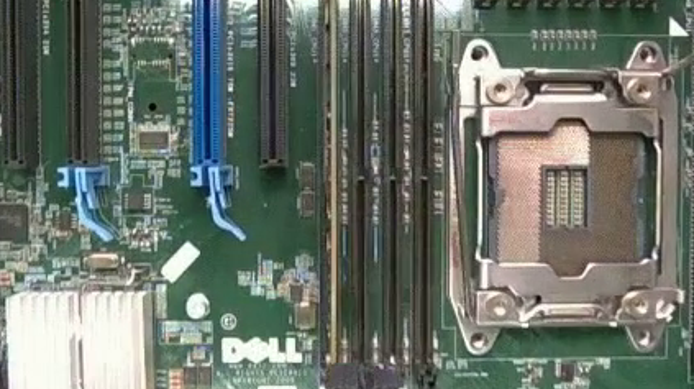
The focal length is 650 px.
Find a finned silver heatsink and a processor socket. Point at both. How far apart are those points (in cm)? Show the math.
Finned silver heatsink: at (77, 343), depth ~ 20.6 cm
Processor socket: at (563, 161), depth ~ 21.2 cm
Offset in the image plane ~ 16.8 cm
Depth offset = 21.2 - 20.6 = 0.6 cm
Distance = sqrt(offset in the image plane**2 + depth offset**2) = sqrt(16.8**2 + 0.6**2) = 16.8 cm
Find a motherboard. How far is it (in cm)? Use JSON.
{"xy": [328, 104], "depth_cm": 21.2}
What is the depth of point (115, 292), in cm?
20.8
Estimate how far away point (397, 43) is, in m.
0.21
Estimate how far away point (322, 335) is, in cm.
21.3
